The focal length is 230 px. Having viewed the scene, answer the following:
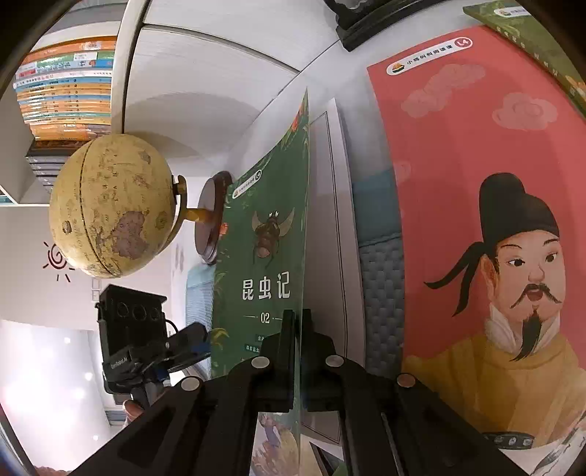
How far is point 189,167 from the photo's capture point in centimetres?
33.7

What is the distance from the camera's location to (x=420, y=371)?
7.0cm

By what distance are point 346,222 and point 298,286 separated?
0.046 metres

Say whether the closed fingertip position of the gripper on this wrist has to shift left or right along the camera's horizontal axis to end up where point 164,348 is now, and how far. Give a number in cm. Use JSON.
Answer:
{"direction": "left", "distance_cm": 11.9}

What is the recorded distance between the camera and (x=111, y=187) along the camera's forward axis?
6.16 inches

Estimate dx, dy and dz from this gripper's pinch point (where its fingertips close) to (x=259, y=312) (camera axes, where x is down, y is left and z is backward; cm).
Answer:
(0.3, 2.7, -3.1)

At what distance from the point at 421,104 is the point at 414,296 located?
0.286ft

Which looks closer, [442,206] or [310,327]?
[442,206]

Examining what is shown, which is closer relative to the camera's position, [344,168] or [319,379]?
[319,379]

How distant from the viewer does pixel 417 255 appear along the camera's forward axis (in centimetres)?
7.7

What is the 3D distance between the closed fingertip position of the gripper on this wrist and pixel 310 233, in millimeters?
55

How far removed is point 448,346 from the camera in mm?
63

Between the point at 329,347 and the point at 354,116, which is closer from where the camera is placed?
the point at 329,347

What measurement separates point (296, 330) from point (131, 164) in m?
0.224

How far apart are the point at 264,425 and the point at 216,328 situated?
104 mm

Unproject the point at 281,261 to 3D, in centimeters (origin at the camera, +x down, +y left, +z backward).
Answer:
(0.2, 0.9, -15.0)

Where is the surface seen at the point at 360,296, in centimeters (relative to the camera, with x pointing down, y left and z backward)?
(1.8, -3.1, -10.5)

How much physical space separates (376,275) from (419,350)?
0.131ft

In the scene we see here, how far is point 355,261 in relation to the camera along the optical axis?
0.360 ft

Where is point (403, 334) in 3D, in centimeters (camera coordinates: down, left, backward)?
(3.2, -4.5, -8.3)

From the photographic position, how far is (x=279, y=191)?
0.537 feet

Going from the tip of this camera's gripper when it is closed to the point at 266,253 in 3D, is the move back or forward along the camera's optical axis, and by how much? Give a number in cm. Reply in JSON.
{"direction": "forward", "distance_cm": 3.7}

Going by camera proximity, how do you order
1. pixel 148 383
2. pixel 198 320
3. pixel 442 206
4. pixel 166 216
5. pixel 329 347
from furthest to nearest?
pixel 198 320 → pixel 166 216 → pixel 148 383 → pixel 329 347 → pixel 442 206

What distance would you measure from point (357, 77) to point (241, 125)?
0.615 feet

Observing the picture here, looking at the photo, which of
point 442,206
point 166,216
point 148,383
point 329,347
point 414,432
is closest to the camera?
point 414,432

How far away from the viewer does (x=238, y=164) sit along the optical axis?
0.876ft

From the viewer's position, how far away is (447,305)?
0.216 feet
